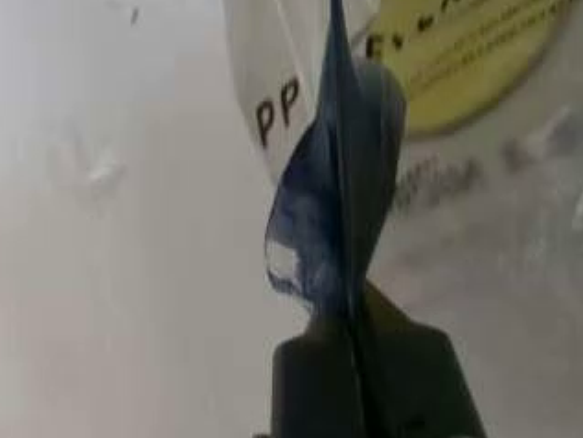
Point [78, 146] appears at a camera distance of 54.0 cm.
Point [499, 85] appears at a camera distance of 31.1 cm.
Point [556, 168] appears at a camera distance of 31.8 cm.
